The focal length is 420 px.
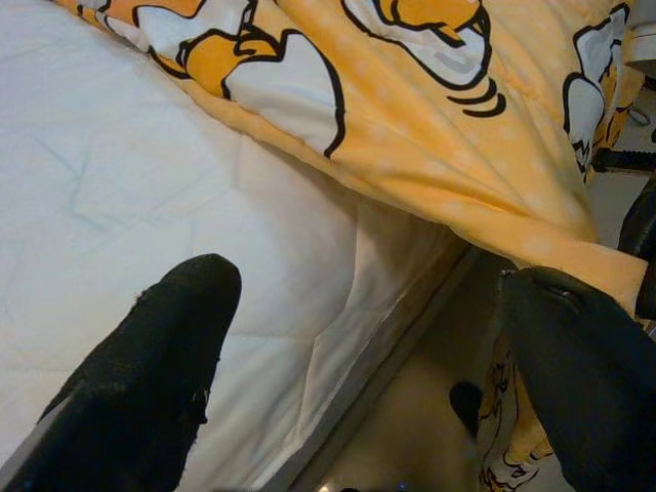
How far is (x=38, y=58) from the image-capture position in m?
0.387

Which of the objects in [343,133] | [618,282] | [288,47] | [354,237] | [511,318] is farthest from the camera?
[354,237]

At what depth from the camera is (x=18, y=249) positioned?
0.285 m

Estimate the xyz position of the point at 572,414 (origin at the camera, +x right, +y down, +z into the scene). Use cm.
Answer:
(4.1, 2.9, 7.2)

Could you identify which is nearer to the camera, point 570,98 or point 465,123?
point 465,123

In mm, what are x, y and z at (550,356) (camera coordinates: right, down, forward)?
(41, 21, 79)

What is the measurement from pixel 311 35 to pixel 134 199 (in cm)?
17.2

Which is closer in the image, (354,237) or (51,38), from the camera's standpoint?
(354,237)

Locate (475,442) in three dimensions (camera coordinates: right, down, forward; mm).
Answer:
(271, 374, 798)

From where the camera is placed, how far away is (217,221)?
11.68 inches

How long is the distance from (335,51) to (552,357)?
0.824 ft

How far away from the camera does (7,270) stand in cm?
27.7

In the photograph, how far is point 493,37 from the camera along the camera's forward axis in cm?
32.8

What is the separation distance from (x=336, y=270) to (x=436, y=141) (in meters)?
0.124

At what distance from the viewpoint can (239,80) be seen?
0.975ft

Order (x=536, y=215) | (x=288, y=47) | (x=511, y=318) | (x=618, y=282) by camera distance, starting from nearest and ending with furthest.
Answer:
(x=511, y=318), (x=618, y=282), (x=536, y=215), (x=288, y=47)

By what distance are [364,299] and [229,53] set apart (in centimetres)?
21.3

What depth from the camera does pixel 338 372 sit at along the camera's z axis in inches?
13.02

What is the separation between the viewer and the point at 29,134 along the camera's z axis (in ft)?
1.112

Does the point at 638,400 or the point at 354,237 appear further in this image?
the point at 354,237

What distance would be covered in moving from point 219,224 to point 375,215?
0.119 metres

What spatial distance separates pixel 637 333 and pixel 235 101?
0.300 metres

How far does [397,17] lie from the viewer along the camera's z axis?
0.335 m
